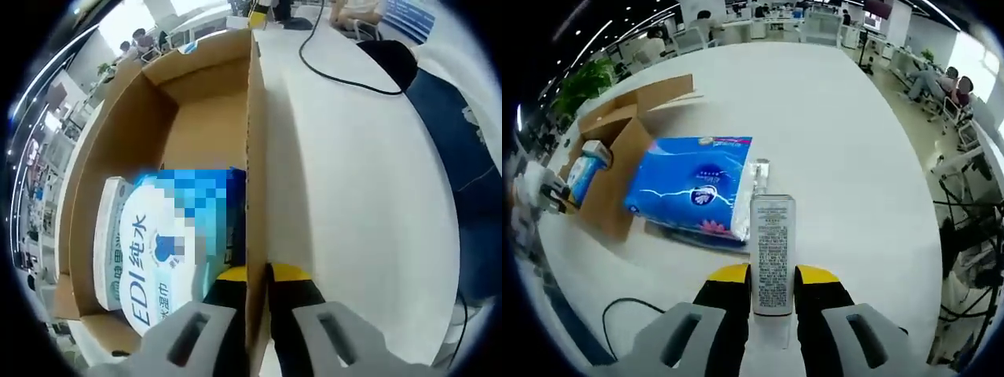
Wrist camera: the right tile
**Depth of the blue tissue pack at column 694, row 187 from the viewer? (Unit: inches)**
5.3 in or so.

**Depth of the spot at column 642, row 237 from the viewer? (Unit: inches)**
7.5 in or so.

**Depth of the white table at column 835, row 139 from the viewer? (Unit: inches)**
9.2 in or so.

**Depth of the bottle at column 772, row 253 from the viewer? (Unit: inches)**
3.7 in or so.

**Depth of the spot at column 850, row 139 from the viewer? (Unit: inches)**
9.1 in or so.

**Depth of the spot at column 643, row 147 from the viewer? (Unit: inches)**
8.3 in or so.

